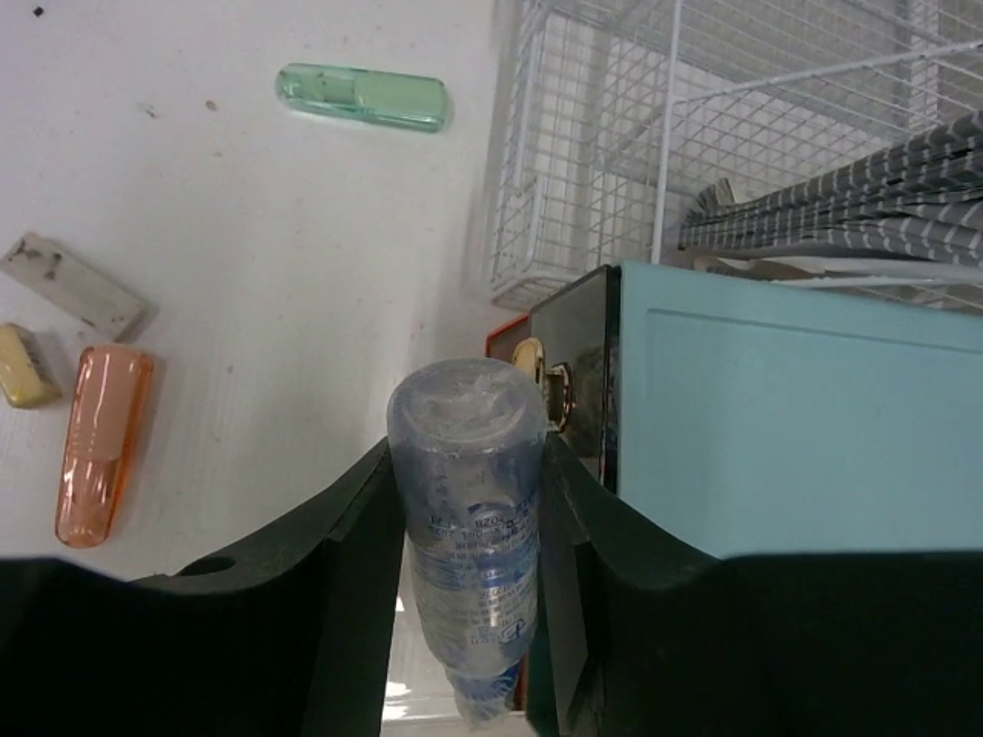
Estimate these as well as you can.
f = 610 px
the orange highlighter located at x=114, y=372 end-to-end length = 9 cm
